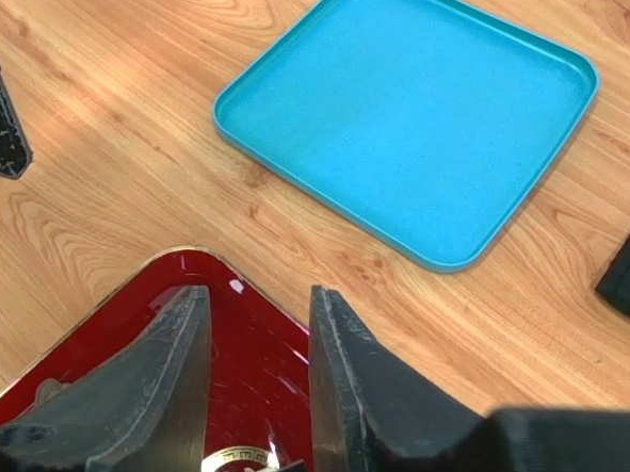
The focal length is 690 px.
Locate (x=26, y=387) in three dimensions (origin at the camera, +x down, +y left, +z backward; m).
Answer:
(0.075, 0.143, -0.328)

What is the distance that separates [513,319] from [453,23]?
8.43 inches

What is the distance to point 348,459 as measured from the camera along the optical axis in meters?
0.075

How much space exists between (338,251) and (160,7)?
0.231 metres

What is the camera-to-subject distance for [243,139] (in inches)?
16.66

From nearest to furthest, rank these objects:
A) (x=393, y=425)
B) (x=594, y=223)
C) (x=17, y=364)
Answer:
(x=393, y=425)
(x=17, y=364)
(x=594, y=223)

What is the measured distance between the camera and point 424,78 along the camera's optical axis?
45.1 centimetres

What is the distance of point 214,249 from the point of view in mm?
388

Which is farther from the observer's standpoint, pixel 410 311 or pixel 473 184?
pixel 473 184

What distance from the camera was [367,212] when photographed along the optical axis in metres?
0.400

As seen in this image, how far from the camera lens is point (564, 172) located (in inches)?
16.64

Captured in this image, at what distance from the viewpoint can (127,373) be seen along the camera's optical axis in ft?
0.312

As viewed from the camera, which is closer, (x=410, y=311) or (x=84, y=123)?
(x=410, y=311)

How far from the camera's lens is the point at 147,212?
1.308 ft

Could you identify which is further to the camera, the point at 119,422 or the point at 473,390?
the point at 473,390

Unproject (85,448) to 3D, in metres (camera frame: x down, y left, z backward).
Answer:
(0.021, 0.023, -0.067)

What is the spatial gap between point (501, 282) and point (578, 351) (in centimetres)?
5.1

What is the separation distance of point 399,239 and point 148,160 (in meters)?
0.159

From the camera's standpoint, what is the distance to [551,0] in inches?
19.50

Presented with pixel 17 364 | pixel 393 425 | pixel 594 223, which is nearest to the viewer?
pixel 393 425

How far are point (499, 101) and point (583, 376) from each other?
0.177 m

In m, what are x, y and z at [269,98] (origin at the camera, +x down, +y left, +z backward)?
(-0.088, 0.030, -0.440)

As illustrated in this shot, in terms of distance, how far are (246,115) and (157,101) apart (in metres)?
0.061
